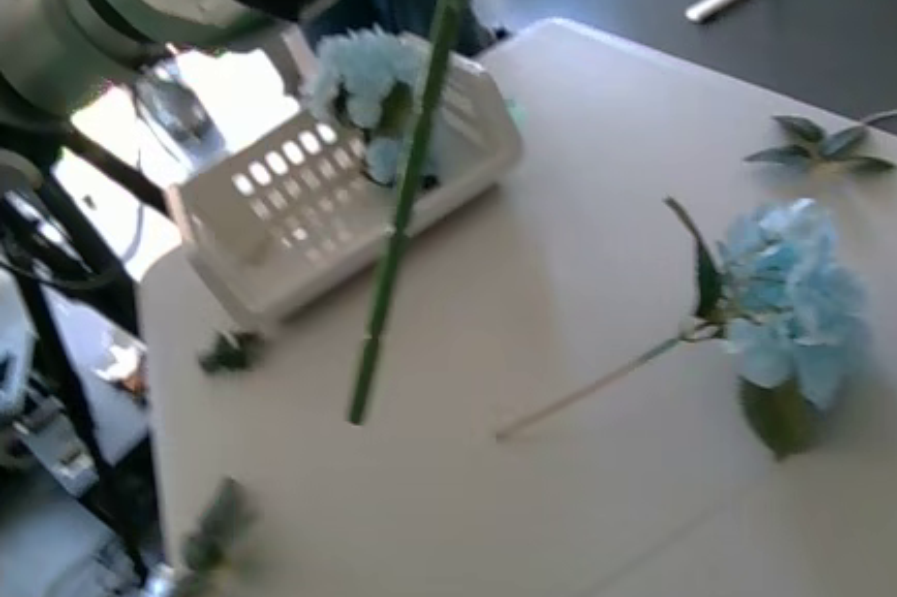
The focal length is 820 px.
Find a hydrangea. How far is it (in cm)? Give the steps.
Pixel: (786, 296)
Opposite edges: (783, 208), (804, 397)
Size in the image = sqrt((804 - 783)**2 + (397 - 208)**2) = 190 px
Actual size ~ 13.0 cm
Distance from the camera = focal length * actual size / size in the image = 820 * 13.0 / 190 = 56.1 cm
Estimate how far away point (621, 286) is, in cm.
70.4
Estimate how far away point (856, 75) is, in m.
2.136
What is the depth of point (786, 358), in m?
0.501
